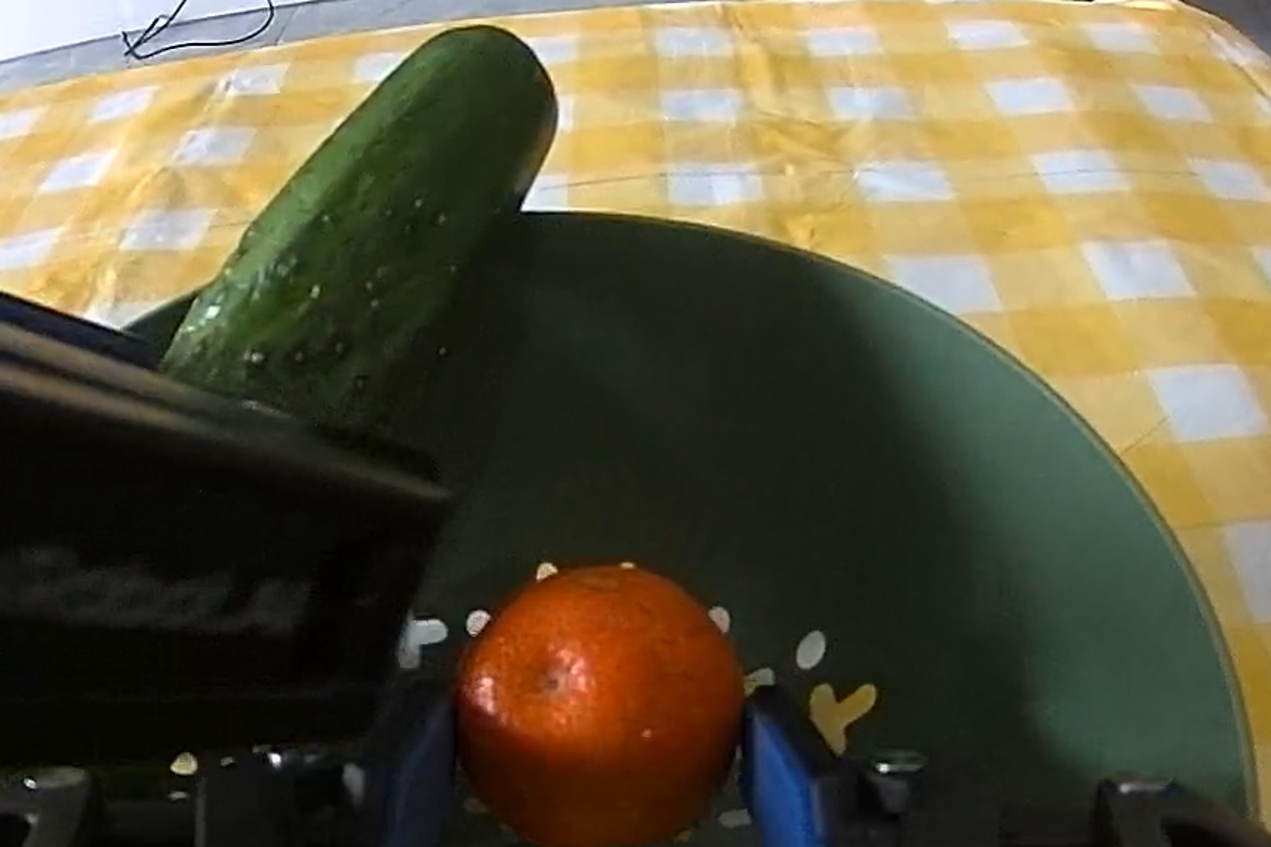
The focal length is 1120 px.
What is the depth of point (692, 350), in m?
0.199
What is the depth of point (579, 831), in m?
0.131
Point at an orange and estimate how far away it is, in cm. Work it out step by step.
Location: (600, 708)
Edge pixels: (458, 720), (744, 703)
Span in pixels = sqrt((744 - 458)^2 + (720 - 703)^2) = 287 px
True span: about 3.6 cm
Depth = focal length * true span / span in pixels = 1120 * 3.6 / 287 = 14.0 cm
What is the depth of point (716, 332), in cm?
19.6
